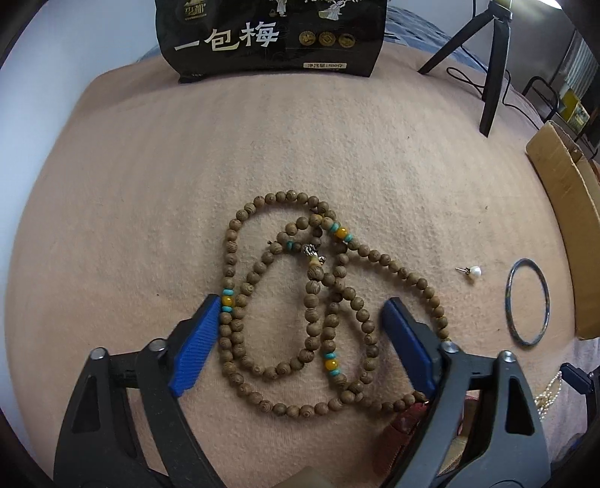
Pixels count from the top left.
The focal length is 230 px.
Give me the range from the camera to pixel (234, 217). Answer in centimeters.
Its depth is about 12.9 centimeters.
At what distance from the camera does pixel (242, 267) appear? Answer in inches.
I'd say 4.6 inches.
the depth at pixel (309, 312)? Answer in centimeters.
Roughly 10.6 centimeters from the viewpoint.
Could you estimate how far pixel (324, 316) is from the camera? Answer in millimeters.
It's 108 millimeters away.
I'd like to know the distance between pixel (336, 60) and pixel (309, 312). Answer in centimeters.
Straight line: 23.9 centimeters.
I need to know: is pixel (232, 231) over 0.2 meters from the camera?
No.
